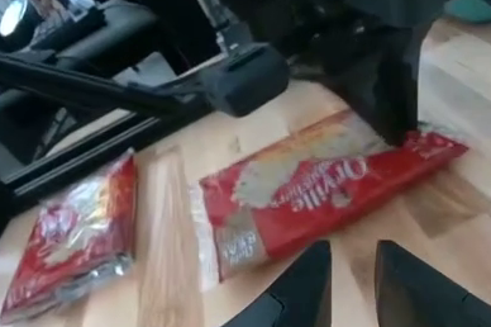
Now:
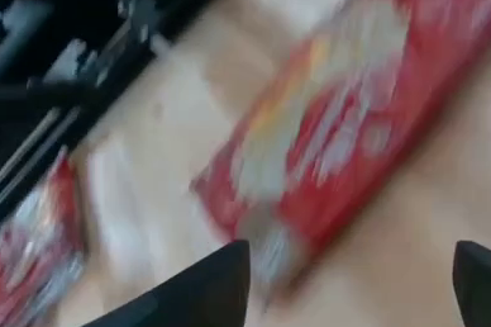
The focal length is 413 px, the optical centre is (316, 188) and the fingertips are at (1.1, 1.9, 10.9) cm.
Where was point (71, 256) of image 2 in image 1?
[120, 255]
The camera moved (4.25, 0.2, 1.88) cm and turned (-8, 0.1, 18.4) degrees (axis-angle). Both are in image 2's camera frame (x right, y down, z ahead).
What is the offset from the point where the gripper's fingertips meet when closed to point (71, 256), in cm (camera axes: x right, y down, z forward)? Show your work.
Match in image 1: (120, 255)
Lens distortion: small
Without the rotation = (120, 255) rotated by (8, -0.1, -18.4) degrees = (145, 255)
Shift in x = 145 - 71 = 74 px
Pixels from centre = 145 - 316 = -171 px
Depth = (focal length · move right - pixels from centre · move ahead) / shift = (413 · 4.25 - (-171) · 1.88) / 74 = (1755.25 - (-321.48)) / 74 = 2076.73 / 74 = 28.1 cm
Right of the camera ≈ -16.9 cm
Down from the camera ≈ 4.7 cm
Offset = (right, down, depth) - fingertips = (-16.9, 4.7, 28.1) - (1.1, 1.9, 10.9) = (-18.0, 2.8, 17.2) cm
Would the fingertips close on that exact spot? no
